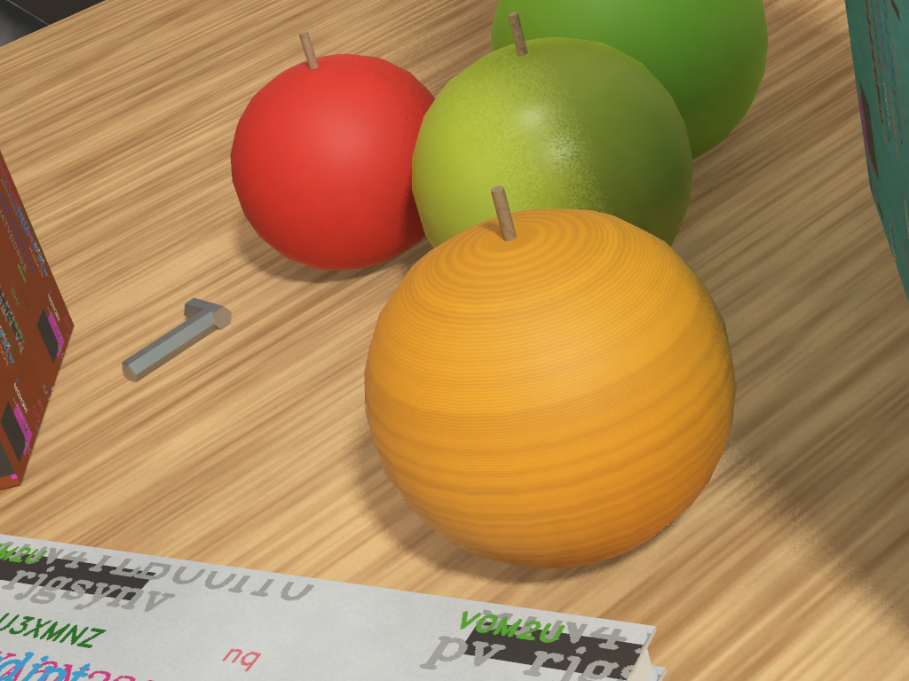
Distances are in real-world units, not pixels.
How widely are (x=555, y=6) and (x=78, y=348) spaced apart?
6.49 inches

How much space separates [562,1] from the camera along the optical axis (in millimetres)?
421

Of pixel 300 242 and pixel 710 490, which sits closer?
pixel 710 490

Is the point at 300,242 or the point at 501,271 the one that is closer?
the point at 501,271

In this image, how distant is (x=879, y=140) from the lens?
366 millimetres

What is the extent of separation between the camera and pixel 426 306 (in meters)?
0.289

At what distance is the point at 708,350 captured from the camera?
0.947 ft

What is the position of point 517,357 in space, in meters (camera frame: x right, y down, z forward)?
(0.011, 0.003, 0.276)

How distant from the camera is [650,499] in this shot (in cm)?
28.6

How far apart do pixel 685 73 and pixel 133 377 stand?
167mm

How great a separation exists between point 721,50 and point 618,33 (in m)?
0.029

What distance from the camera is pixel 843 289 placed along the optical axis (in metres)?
0.378

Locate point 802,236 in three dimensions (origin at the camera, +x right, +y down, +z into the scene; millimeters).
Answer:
(88, -27, 406)

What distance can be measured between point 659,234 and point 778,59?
156 millimetres

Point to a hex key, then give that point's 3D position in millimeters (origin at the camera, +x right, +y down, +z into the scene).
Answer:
[177, 338], at (-75, -1, 434)

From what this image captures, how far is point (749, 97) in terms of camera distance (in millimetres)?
440

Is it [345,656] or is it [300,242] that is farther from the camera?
[300,242]

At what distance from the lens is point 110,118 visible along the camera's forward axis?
2.062 ft
